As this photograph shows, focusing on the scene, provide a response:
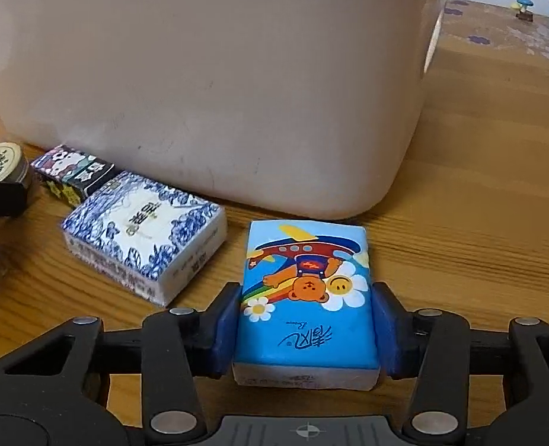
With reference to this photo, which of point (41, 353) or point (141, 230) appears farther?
point (141, 230)

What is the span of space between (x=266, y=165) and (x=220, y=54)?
0.053m

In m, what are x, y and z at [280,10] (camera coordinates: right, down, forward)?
(0.001, -0.068, 0.130)

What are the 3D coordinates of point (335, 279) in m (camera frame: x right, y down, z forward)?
(0.019, 0.018, 0.140)

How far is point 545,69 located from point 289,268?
0.365m

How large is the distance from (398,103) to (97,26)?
12.8cm

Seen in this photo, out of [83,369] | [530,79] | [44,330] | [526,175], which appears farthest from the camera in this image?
[530,79]

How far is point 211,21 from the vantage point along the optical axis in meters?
0.141

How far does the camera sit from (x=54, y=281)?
194 millimetres

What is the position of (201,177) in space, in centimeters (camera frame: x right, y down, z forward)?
(-3.4, -2.1, 20.5)

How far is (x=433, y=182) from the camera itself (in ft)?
0.759

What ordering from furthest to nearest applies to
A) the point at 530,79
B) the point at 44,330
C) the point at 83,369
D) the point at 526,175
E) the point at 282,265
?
the point at 530,79
the point at 526,175
the point at 44,330
the point at 282,265
the point at 83,369

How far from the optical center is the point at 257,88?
0.514ft

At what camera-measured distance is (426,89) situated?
315 mm

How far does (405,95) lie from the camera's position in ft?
0.546

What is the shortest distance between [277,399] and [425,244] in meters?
0.102

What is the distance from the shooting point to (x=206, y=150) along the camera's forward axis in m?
0.190

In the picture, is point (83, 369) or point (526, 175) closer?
point (83, 369)

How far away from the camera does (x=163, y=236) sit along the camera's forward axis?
179mm

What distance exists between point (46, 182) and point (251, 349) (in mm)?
170

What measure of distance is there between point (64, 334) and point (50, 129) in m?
0.188

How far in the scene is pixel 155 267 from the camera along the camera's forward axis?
0.554 ft

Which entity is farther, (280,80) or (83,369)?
(280,80)
